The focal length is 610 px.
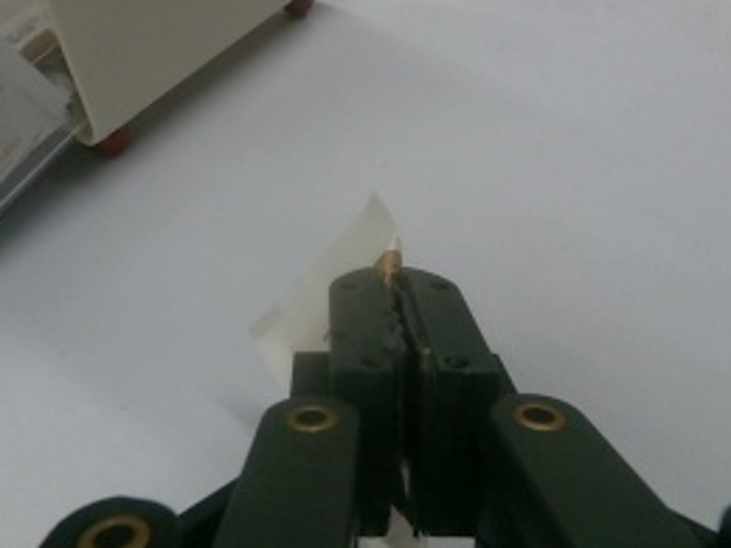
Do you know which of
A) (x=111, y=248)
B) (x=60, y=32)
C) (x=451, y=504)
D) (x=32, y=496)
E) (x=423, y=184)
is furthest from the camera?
(x=423, y=184)

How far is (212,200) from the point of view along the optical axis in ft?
0.676

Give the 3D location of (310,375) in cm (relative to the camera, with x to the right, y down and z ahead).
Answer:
(-0.8, 1.4, 8.7)

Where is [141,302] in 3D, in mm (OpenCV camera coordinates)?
(-66, 8, 178)

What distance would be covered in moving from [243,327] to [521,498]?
12.2 centimetres

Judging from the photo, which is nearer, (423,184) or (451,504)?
(451,504)

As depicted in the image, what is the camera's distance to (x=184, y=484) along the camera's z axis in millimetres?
143

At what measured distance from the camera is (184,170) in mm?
217

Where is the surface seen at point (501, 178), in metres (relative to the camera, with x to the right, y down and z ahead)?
(0.047, -0.033, 0.217)

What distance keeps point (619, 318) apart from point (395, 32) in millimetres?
170

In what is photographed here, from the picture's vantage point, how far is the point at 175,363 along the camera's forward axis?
0.165 m

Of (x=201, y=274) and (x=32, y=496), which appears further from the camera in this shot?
(x=201, y=274)

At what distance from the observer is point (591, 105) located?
246 mm

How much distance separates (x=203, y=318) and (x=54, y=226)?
0.220ft

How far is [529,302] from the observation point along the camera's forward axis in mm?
182

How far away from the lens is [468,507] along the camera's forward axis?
80mm

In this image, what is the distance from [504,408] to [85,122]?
175 millimetres

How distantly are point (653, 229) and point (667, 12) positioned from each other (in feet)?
0.498

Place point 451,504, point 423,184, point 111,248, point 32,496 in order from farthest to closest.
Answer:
point 423,184 > point 111,248 > point 32,496 > point 451,504

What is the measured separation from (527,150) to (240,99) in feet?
0.372

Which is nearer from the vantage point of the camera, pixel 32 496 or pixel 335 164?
pixel 32 496

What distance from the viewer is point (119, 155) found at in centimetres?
22.0

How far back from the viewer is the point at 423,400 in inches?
3.11
